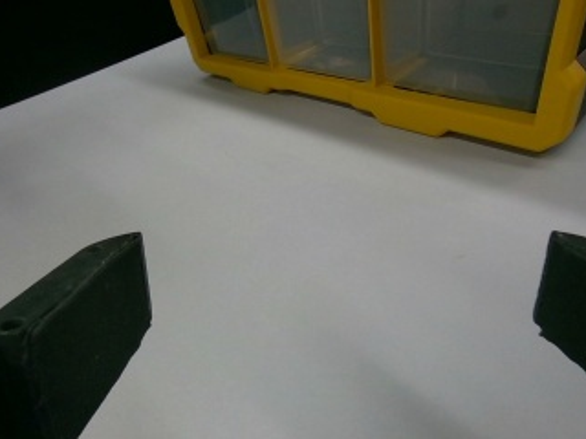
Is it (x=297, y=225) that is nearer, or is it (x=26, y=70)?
(x=297, y=225)

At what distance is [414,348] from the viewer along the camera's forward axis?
16.0 centimetres

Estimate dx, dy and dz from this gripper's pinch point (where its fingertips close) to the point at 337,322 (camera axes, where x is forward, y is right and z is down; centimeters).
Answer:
(6.5, 0.8, 4.0)

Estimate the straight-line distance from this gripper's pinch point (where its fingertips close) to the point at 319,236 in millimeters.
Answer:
111

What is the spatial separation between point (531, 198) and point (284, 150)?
16.9 cm

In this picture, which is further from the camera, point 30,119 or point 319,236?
point 30,119

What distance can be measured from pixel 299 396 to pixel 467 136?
0.684 ft

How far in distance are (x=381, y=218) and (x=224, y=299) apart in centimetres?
9.7

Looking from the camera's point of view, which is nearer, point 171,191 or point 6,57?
point 171,191

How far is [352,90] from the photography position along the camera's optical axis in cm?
31.0

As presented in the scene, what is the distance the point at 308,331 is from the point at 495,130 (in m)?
0.169

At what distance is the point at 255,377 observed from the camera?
16.5cm

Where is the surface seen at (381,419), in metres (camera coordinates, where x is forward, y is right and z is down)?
(0.142, 0.032, 0.072)

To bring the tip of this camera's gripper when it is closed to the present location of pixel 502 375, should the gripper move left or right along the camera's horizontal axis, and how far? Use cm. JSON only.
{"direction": "right", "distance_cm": 6.5}

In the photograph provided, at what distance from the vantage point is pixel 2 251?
0.274 metres

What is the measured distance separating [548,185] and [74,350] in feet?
0.782

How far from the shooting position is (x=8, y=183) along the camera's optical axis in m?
0.354

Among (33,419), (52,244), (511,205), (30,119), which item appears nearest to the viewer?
(33,419)

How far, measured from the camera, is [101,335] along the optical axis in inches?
2.95

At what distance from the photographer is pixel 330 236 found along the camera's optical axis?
0.726 feet

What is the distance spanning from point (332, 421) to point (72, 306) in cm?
11.1

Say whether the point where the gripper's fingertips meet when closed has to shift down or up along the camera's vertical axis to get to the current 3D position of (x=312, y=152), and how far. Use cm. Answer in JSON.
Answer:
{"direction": "up", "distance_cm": 5.6}

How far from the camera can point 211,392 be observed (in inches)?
6.44

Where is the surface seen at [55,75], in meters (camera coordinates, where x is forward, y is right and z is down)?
(0.686, -0.403, -0.245)

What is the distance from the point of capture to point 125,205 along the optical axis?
0.288 meters

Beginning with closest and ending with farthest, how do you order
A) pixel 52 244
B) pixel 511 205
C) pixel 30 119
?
1. pixel 511 205
2. pixel 52 244
3. pixel 30 119

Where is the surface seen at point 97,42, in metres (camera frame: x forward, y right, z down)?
(0.720, -0.349, -0.317)
